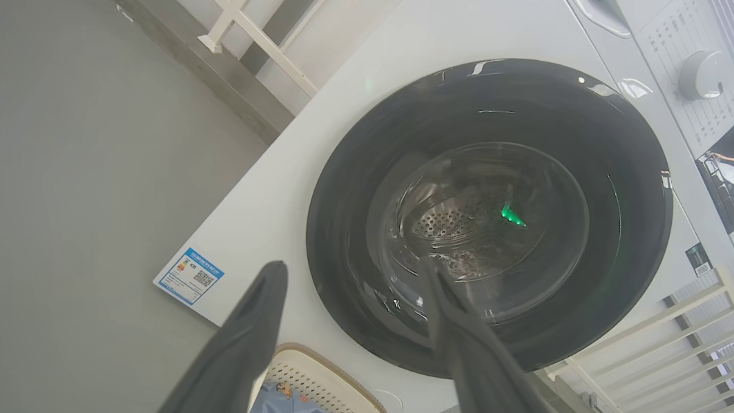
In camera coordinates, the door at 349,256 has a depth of 46.2 cm.
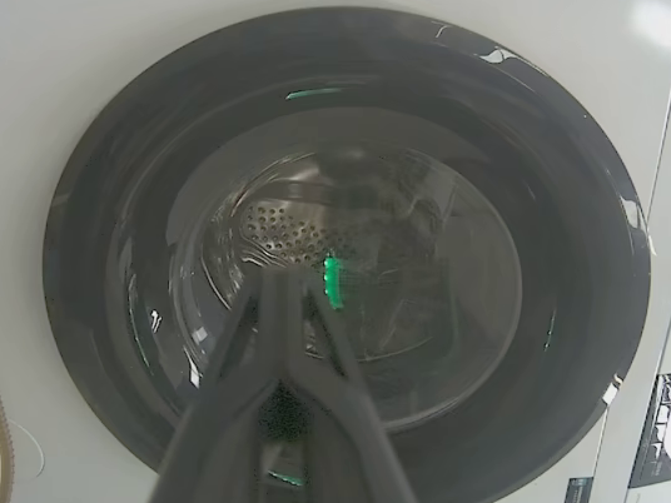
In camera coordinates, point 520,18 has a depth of 38.8 cm.
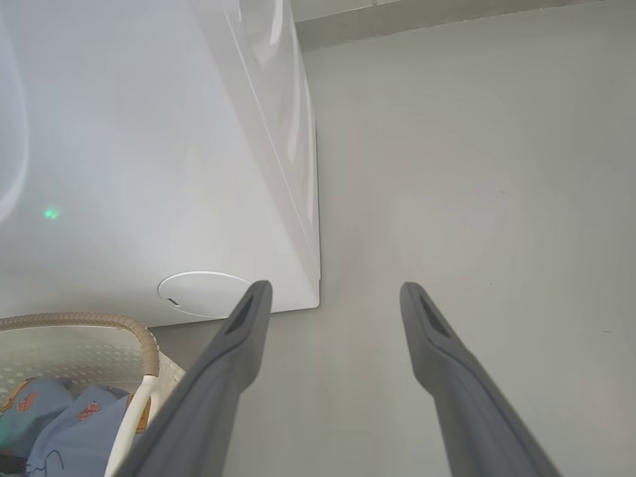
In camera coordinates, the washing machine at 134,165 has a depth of 19.3 cm.
